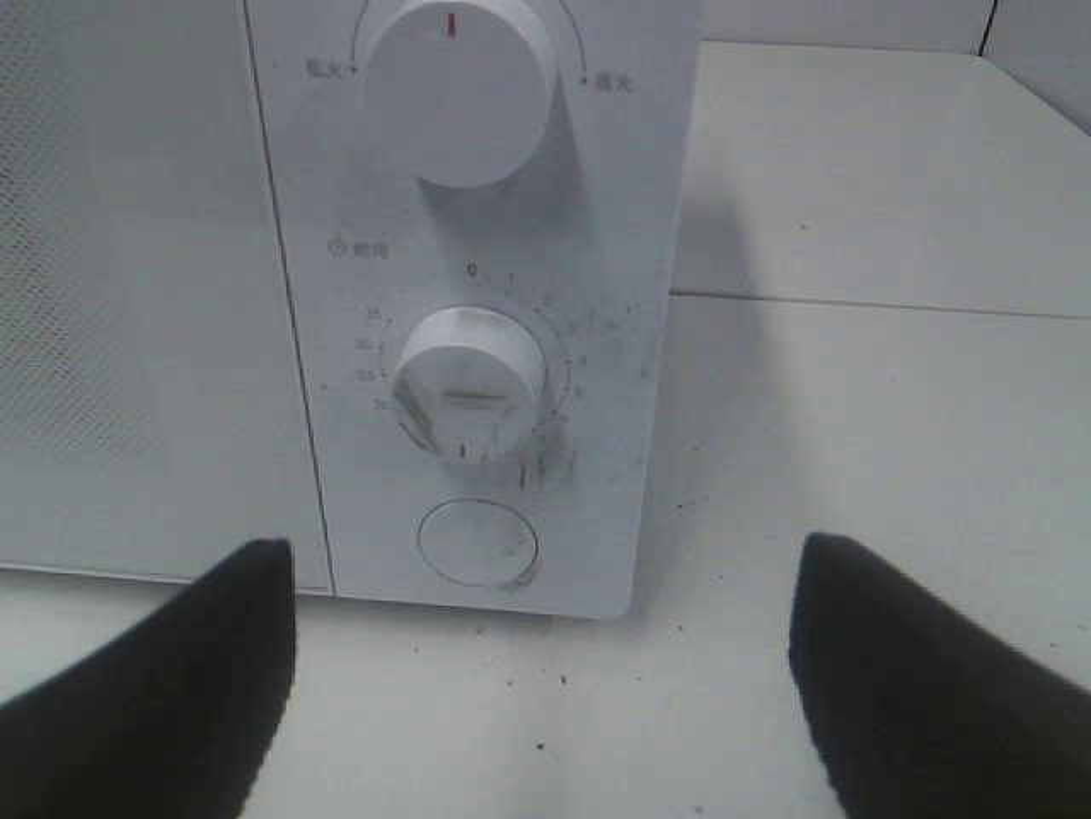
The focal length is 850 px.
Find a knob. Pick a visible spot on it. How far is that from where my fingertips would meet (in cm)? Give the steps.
Where the fingertips would meet: at (546, 597), depth ≈ 12.0 cm
Knob: at (461, 75), depth ≈ 16.2 cm
Ahead = object depth − fingertip depth = 16.2 − 12.0 = 4.2 cm
Right of the fingertips ≈ -1.6 cm
Down from the fingertips ≈ -8.8 cm
Distance = √(ahead² + right² + down²) = √(4.2² + (-1.6)² + (-8.8)²) = 9.9 cm
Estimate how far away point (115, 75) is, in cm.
18.7
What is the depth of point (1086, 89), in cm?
76.1
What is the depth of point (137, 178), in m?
0.200
